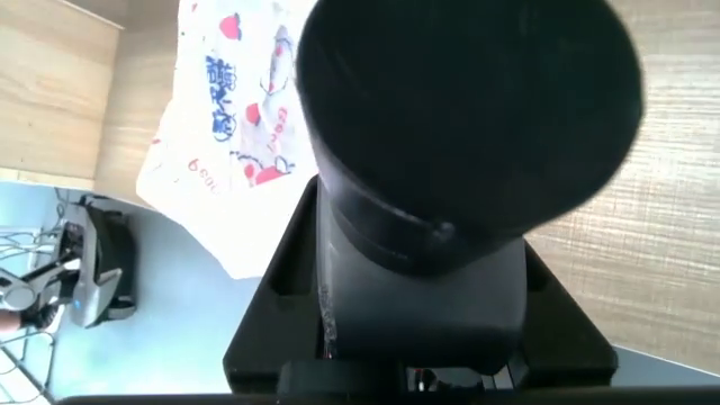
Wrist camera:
How far is the surface at (657, 162) from me, looking through this camera? Roughly is fine.
25 cm
Depth ordering question: the surface at (177, 257) in front of the surface at (33, 44) relative to the camera? (Y/N)
N
Does the surface at (666, 176) or the surface at (169, 170) sit farther from the camera?
the surface at (169, 170)
Tell me if the surface at (197, 108) is nearer to the camera than 80 cm. (Y/N)
Y
